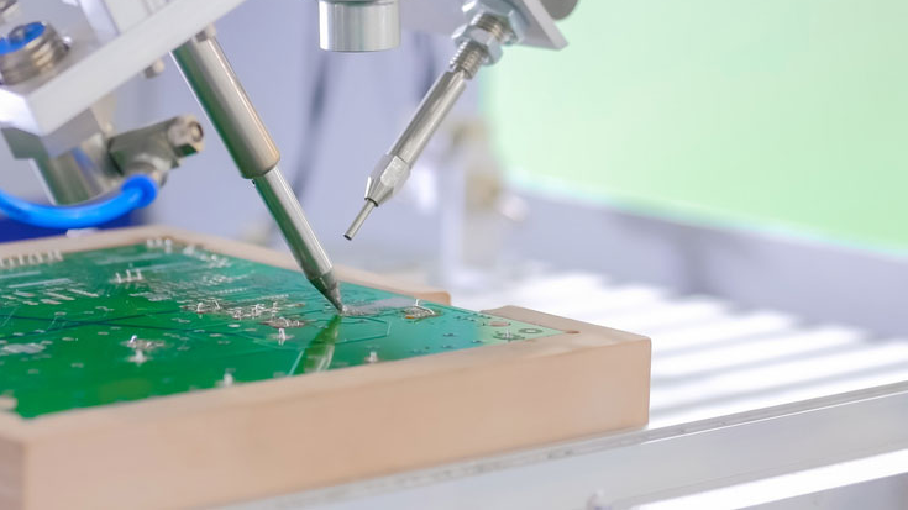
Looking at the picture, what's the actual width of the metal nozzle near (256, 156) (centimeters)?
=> 1.1 cm
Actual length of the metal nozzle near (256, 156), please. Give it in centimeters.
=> 8.0 cm
